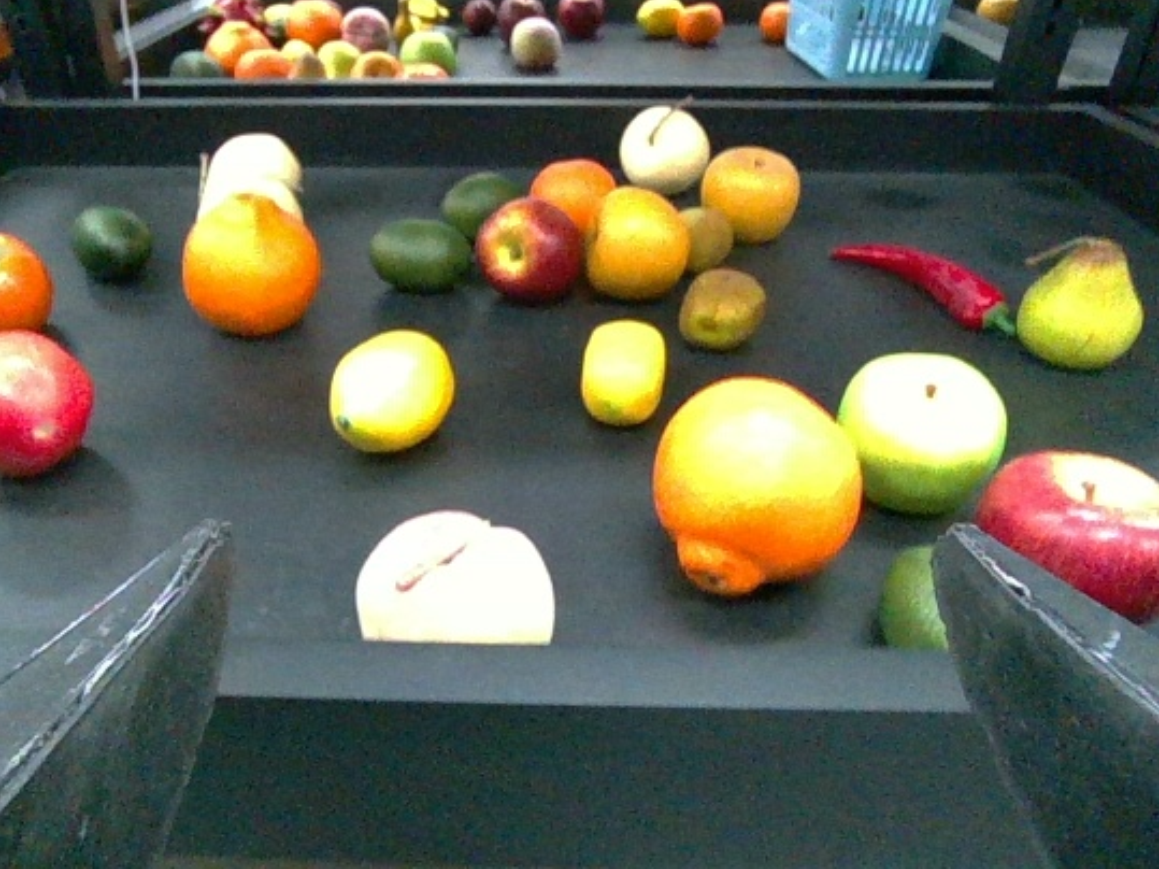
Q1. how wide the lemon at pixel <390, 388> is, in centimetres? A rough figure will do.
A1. Just about 7 cm.

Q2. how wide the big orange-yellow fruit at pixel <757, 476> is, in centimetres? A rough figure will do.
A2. Just about 10 cm.

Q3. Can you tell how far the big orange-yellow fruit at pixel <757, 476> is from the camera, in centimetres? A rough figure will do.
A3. The big orange-yellow fruit at pixel <757, 476> sits about 38 cm away.

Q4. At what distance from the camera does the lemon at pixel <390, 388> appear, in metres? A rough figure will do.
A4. It's about 0.49 m away.

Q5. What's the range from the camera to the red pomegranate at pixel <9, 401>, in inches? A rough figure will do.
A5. 18 in from the camera.

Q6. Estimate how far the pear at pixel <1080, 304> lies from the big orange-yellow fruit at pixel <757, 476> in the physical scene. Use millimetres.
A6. About 348 mm, straight-line.

